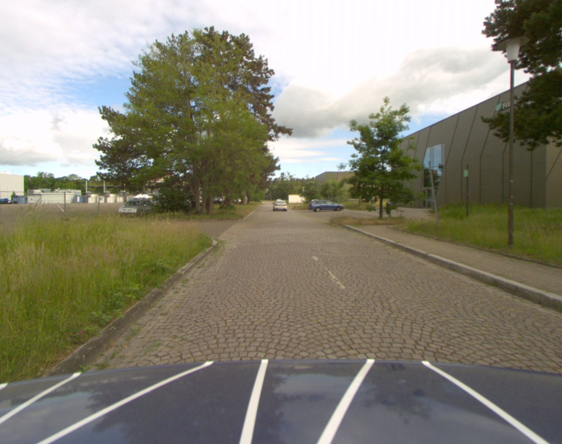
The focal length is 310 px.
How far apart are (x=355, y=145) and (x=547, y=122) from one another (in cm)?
1094

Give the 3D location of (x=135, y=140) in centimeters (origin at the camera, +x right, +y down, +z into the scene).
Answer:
(-1193, -661, 2454)

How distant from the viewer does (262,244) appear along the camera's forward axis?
37.4 ft

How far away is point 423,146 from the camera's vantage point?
3919 centimetres

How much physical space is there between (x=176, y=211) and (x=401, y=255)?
19.2 m

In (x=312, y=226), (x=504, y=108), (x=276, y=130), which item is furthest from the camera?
(x=276, y=130)

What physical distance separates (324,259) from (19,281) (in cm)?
656

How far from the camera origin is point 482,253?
29.3 feet

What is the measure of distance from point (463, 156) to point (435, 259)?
90.6 feet

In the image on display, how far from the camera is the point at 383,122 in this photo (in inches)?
747

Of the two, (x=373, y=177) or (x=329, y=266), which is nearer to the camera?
(x=329, y=266)

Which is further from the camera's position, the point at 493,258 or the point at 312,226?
the point at 312,226

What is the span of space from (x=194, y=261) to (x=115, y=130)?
1917cm

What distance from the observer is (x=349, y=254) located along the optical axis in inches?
377

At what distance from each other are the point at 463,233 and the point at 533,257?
10.6 ft

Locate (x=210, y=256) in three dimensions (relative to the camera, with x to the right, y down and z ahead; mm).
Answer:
(-2239, 1041, 9694)

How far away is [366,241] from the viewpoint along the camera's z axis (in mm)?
12636

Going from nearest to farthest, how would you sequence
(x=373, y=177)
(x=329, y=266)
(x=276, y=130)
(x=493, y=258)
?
1. (x=329, y=266)
2. (x=493, y=258)
3. (x=373, y=177)
4. (x=276, y=130)

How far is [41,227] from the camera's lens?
6.91 m

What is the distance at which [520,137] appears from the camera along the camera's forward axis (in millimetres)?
12167

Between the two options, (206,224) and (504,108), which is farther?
(504,108)

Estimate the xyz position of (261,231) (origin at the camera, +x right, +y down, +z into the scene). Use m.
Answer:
(-1.05, 0.45, 15.59)

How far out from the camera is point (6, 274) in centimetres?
385
